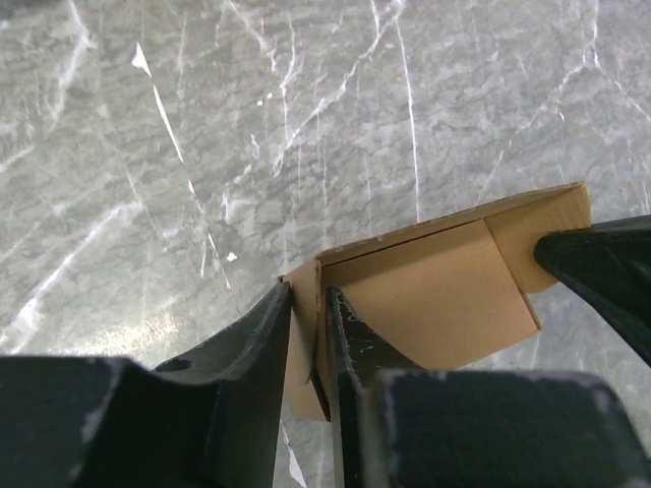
> Which of these is closer to the viewer: the surface at <27, 282> or the box seen at <437, 295>?
The box seen at <437, 295>.
> Which sits further from the lens, the surface at <27, 71> or the surface at <454, 47>?
The surface at <454, 47>.
> Depth reading at the surface at <173, 261>, in centimeters? No need to be exact.
About 26 centimetres.
> Range to the surface at <633, 33>, in centimeters? No need to be exact.
About 43 centimetres.
> what is distance of the surface at <21, 312> to the camera
Give it in centimeters. No need to be exact.
About 23 centimetres.
> How far is the surface at <27, 71> located from the box seen at <437, 295>, in centimeters? No need to be exact.
About 30 centimetres.
> What's the camera's distance to the surface at <228, 202>, in centimeters? No need to be exact.
About 28 centimetres.
